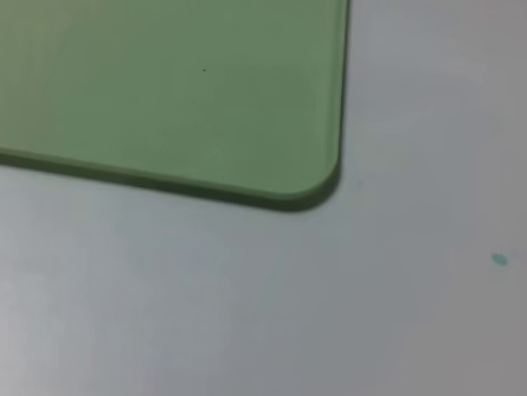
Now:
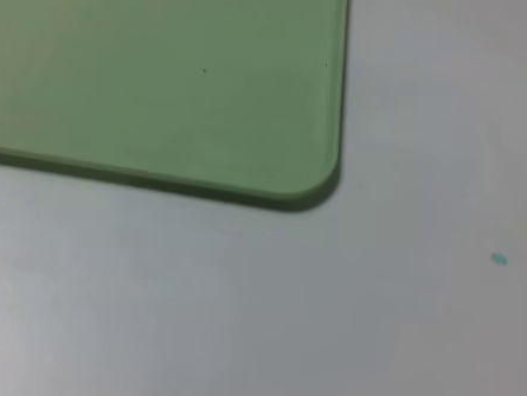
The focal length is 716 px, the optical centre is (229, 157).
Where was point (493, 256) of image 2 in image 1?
[493, 256]
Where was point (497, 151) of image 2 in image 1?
[499, 151]
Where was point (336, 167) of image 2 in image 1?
[337, 167]
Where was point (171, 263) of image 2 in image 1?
[171, 264]
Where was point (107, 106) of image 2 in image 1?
[107, 105]
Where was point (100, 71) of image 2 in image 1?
[100, 71]
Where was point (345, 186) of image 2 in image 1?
[345, 186]
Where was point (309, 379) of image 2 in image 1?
[309, 380]
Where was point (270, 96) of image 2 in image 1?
[271, 96]
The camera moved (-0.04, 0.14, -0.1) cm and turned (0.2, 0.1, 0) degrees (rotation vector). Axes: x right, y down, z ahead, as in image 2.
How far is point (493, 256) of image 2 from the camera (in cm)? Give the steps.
Same point in image 1: (493, 256)
Lens distortion: small
Corrected for the turn = (493, 256) rotated by (-0.2, -0.1, 0) degrees = (492, 258)
Parallax in y = 258 - 256 = 2 px, too small to triangulate
Depth by eye ≈ 40.0 cm
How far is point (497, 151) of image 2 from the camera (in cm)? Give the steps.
Same point in image 1: (499, 151)
Lens distortion: small
Corrected for the turn = (499, 151) rotated by (-0.2, -0.1, 0) degrees = (498, 154)
Parallax in y = 154 - 151 = 3 px, too small to triangulate
Depth by eye ≈ 44.0 cm
